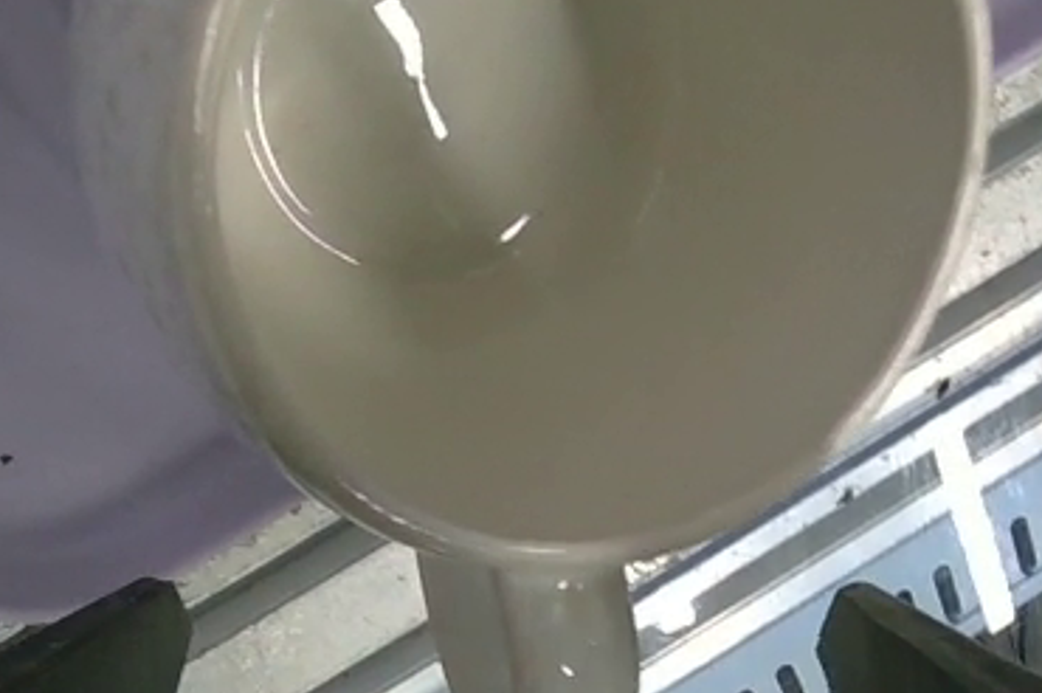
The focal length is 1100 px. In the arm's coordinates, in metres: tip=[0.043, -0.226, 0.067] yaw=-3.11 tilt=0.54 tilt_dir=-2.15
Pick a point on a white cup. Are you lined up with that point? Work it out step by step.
White cup: at (536, 119)
Where the gripper would land: (499, 607)
Offset right in the image ≈ 0.021 m
Offset up in the image ≈ 0.057 m
Image right, in the arm's axes = (cos(yaw), sin(yaw)) = (cos(-3.11), sin(-3.11)) = (-1.000, -0.032)
Image up, in the arm's axes = (-sin(yaw), cos(yaw)) = (0.032, -1.000)
Move = offset right * image right + offset up * image up = 0.021 * (-1.000, -0.032) + 0.057 * (0.032, -1.000) = (-0.019, -0.058) m
Goal = tip + move = (0.043, -0.226) + (-0.019, -0.058) = (0.024, -0.284) m
Distance to move = sqrt((-0.019)^2 + (-0.058)^2) = 0.061 m
Lined up (within 0.02 m)? 0.061 >= 0.02, so no
